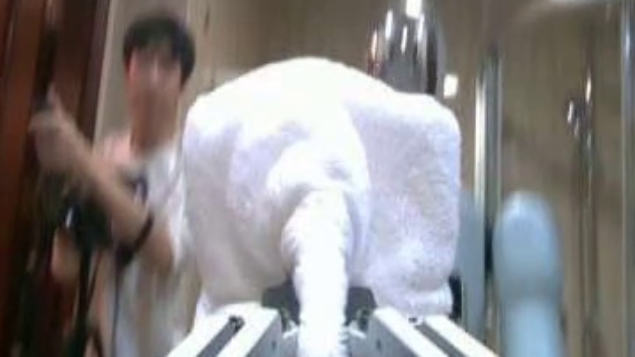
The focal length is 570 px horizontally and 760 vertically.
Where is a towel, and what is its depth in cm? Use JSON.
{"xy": [328, 159], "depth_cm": 19.1}
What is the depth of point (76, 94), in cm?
184.4
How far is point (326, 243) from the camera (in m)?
0.175
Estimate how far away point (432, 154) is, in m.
0.217
